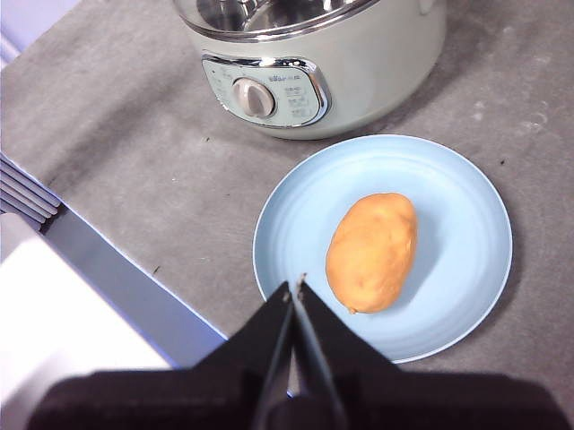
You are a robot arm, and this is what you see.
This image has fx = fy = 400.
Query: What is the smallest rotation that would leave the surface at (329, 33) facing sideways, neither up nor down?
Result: 10°.
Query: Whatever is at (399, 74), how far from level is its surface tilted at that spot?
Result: 87°.
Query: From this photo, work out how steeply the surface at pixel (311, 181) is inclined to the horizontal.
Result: 30°.
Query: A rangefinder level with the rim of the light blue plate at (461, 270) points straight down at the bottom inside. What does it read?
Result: 18mm.
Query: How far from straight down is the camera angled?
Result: 34°.
